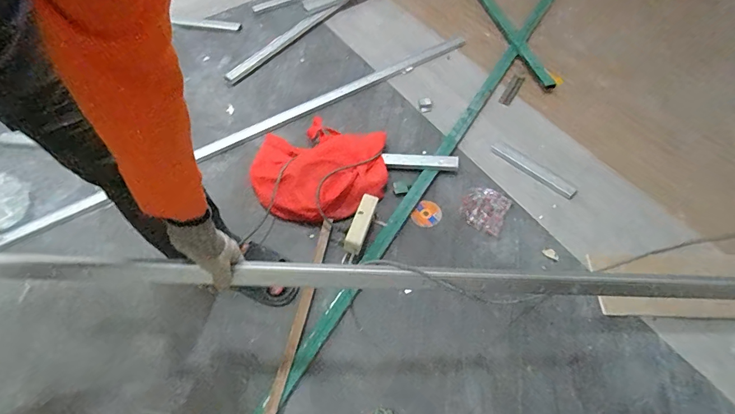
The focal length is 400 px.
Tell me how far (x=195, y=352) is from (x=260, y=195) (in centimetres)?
43.6

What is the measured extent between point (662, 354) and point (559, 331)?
217 mm

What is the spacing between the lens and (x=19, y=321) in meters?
0.976

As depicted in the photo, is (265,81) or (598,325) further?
(265,81)

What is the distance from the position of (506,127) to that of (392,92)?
1.307 ft

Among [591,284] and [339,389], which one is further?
[339,389]

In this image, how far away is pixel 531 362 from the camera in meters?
0.881

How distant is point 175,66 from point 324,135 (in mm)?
884

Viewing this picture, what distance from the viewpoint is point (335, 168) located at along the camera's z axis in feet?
3.836

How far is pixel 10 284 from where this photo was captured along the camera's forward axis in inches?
39.46

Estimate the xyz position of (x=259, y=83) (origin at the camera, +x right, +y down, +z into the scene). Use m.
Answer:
(-0.420, -0.477, 1.567)

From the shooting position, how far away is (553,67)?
5.934 ft

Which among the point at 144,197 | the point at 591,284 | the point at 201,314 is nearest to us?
the point at 144,197

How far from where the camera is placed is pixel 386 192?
3.844 ft

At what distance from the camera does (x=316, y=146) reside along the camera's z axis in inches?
48.88

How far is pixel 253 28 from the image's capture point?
1691 mm

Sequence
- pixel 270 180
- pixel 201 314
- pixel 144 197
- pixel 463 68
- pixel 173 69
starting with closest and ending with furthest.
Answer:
pixel 173 69 → pixel 144 197 → pixel 201 314 → pixel 270 180 → pixel 463 68

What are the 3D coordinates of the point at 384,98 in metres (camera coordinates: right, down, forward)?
(0.057, -0.373, 1.393)

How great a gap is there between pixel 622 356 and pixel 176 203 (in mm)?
947

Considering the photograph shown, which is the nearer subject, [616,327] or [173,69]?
[173,69]

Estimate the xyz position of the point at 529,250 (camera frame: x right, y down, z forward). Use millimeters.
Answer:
(424, 113, 1056)

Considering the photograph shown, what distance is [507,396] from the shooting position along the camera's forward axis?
0.854 metres

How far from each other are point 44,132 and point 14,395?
0.729 m
